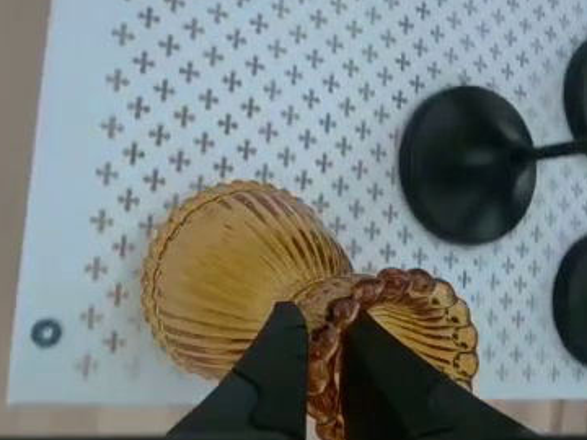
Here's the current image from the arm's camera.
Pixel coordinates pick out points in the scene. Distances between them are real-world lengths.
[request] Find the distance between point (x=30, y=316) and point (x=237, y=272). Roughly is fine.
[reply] around 7 centimeters
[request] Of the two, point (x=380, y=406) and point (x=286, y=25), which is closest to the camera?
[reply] point (x=380, y=406)
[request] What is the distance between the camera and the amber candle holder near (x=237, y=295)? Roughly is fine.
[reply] around 14 centimeters
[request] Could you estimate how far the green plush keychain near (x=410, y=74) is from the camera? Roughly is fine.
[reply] I can't spot any green plush keychain.
